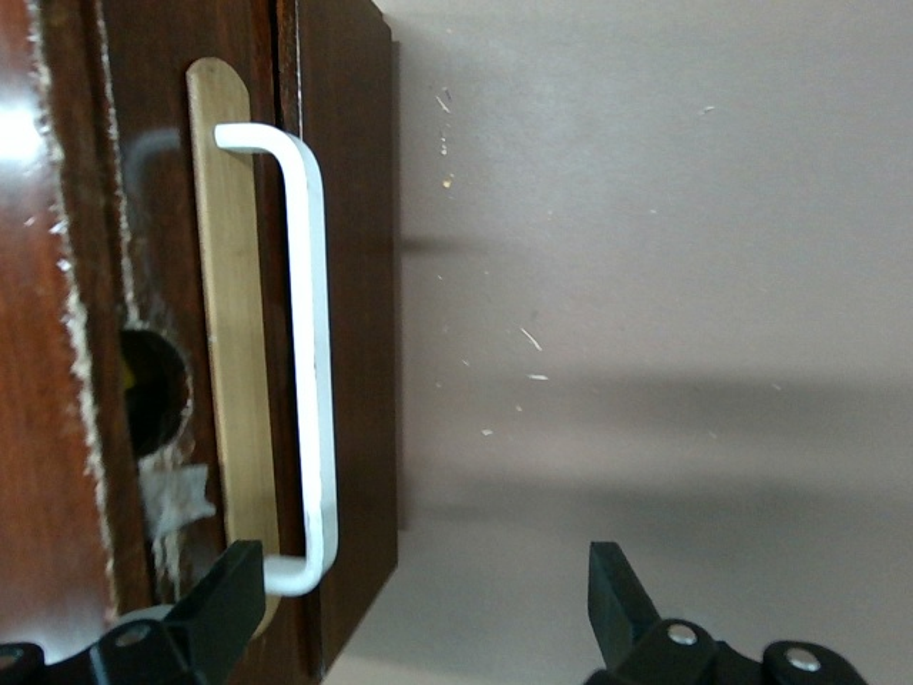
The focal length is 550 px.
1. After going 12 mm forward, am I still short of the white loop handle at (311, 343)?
Yes.
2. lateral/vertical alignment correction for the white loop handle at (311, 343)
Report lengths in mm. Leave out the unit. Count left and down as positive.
[39, -62]
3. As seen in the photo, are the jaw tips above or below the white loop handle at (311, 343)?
Below.
